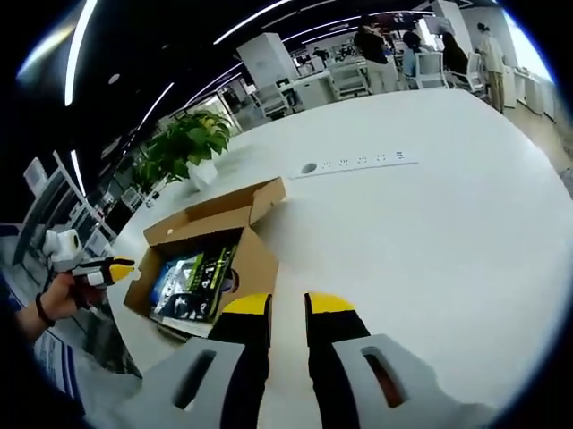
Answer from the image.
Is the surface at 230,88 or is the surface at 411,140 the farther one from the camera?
the surface at 230,88
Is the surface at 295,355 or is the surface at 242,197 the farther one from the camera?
the surface at 242,197
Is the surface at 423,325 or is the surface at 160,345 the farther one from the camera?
the surface at 160,345
